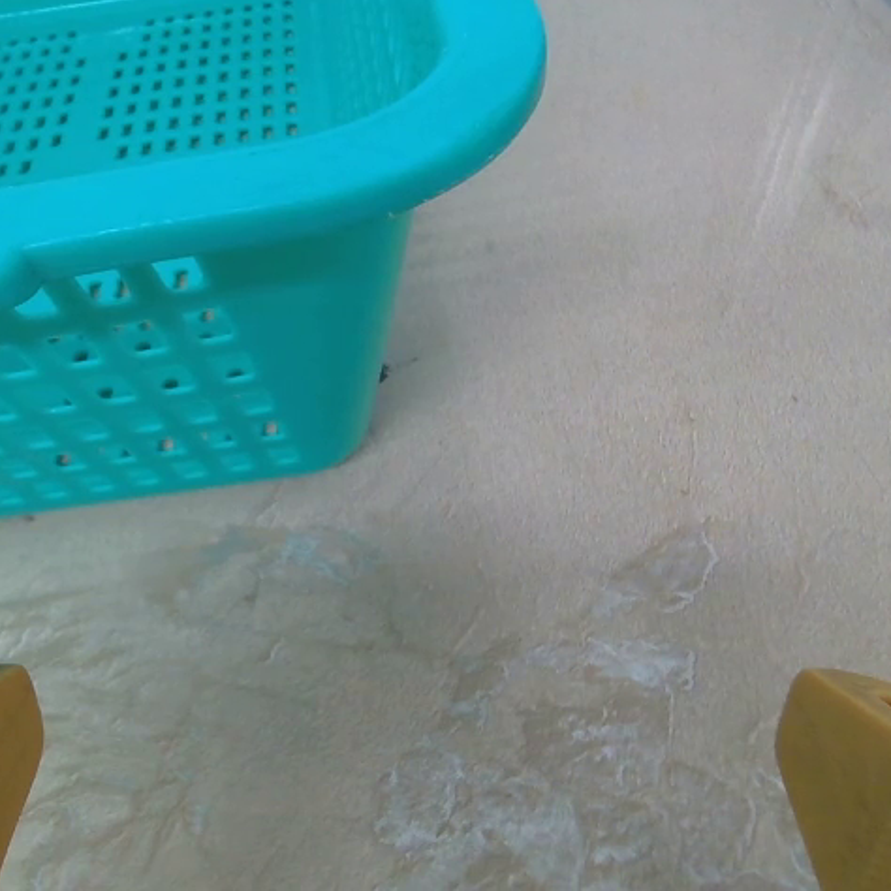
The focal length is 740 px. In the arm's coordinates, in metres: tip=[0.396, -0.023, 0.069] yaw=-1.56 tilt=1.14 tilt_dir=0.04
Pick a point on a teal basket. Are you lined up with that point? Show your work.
Teal basket: at (108, 218)
Spot straight below the gripper: (429, 803)
Offset right in the image: about -0.029 m
Offset up in the image: about 0.034 m
Image right, in the arm's axes = (cos(yaw), sin(yaw)) = (cos(-1.56), sin(-1.56)) = (0.011, -1.000)
Image up, in the arm's axes = (-sin(yaw), cos(yaw)) = (1.000, 0.011)
Move = offset right * image right + offset up * image up = -0.029 * (0.011, -1.000) + 0.034 * (1.000, 0.011) = (0.034, 0.029) m
New position = tip + move = (0.396, -0.023) + (0.034, 0.029) = (0.430, 0.006) m
Length of the move = sqrt(0.034^2 + 0.029^2) = 0.045 m
Lined up (within 0.02 m)? 0.045 >= 0.02, so no
